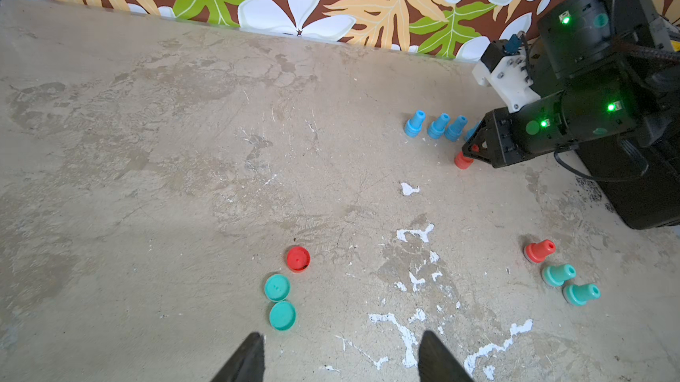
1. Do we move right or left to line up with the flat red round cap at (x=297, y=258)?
left
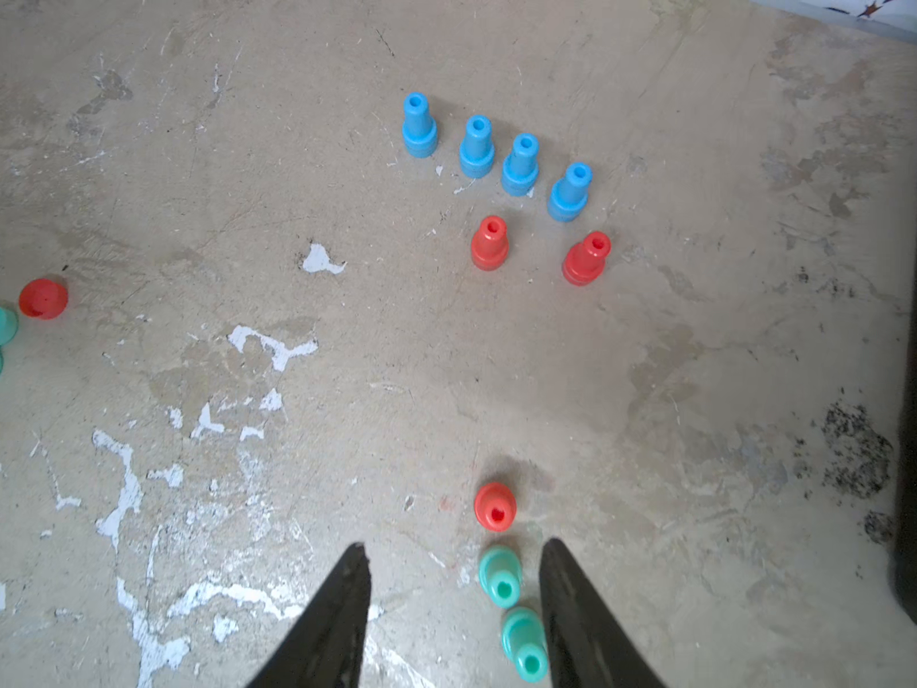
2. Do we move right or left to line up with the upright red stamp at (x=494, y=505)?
right
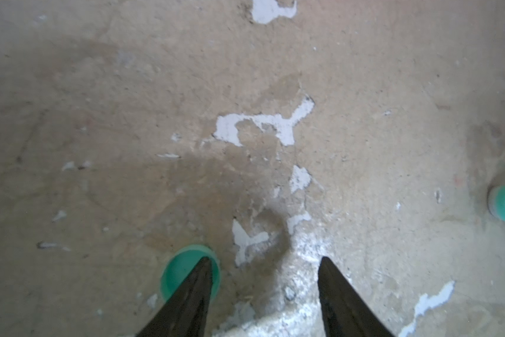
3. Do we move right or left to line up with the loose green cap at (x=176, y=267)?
left
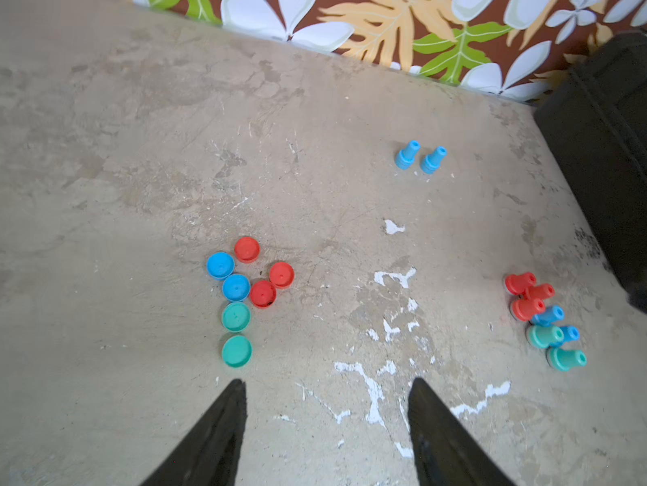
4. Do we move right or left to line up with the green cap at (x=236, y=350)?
left
